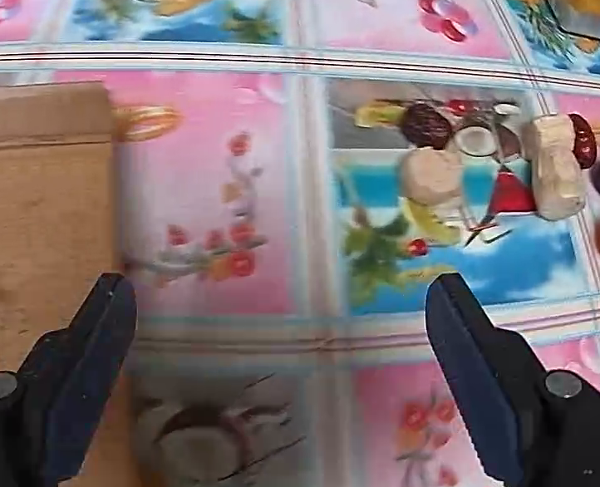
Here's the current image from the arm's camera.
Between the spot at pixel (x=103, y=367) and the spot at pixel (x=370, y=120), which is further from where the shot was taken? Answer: the spot at pixel (x=370, y=120)
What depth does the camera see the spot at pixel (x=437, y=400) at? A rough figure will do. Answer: 200 millimeters
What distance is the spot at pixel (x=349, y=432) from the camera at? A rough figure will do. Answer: 190 millimeters
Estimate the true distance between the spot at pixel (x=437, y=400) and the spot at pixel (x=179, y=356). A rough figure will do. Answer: 105 millimeters
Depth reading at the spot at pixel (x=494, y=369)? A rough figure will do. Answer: 82 millimeters
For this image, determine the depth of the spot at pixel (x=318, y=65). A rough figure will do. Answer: 264 millimeters
